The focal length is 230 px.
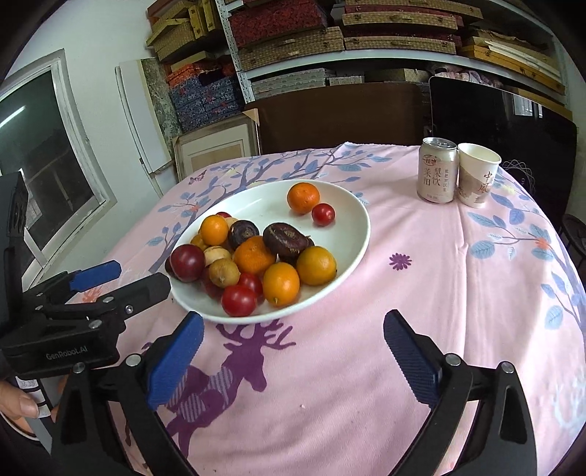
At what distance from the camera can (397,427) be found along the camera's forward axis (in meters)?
0.113

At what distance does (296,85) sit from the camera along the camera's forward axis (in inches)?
36.23

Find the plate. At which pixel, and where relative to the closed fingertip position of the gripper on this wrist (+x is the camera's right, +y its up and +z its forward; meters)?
(340, 234), offset (0.054, 0.055, 0.140)

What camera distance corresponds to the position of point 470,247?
211mm

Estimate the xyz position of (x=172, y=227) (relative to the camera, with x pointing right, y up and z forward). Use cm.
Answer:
(-24.3, 4.5, 40.2)

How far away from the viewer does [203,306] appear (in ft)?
0.713

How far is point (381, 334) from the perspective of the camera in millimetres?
176

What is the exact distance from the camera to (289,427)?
13.3 cm

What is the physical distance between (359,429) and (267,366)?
94 mm

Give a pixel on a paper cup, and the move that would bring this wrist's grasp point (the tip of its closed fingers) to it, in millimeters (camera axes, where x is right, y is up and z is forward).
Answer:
(476, 175), offset (250, 139, 96)

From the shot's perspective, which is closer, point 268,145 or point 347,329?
point 347,329

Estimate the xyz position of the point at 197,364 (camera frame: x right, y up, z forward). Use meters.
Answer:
(-0.095, -0.113, 0.187)

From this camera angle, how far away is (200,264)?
218mm

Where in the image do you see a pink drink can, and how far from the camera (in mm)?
(437, 170), 253 mm

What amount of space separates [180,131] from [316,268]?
1634 mm

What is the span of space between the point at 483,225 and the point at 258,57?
117.5cm

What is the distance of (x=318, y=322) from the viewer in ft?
0.655

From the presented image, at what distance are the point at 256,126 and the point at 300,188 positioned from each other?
3.072 feet

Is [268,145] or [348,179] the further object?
[268,145]

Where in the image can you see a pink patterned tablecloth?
(439, 293)

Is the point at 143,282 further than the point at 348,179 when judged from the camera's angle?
No
